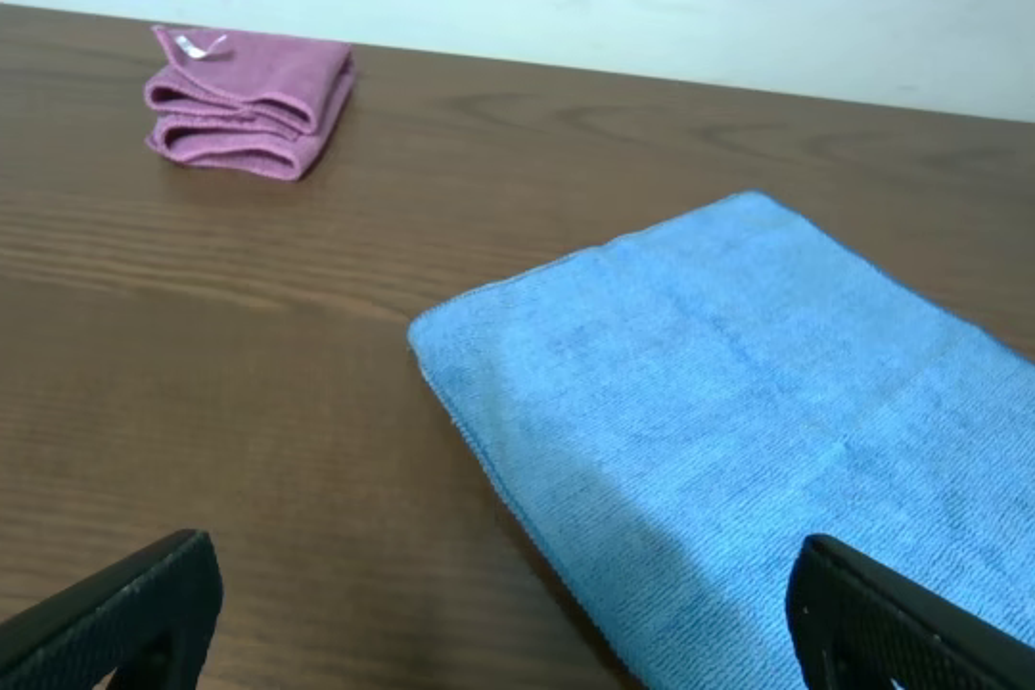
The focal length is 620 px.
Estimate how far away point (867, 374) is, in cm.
32.4
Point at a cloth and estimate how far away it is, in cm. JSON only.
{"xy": [246, 102], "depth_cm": 37.5}
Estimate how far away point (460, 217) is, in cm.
38.5
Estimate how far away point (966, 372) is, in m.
0.331
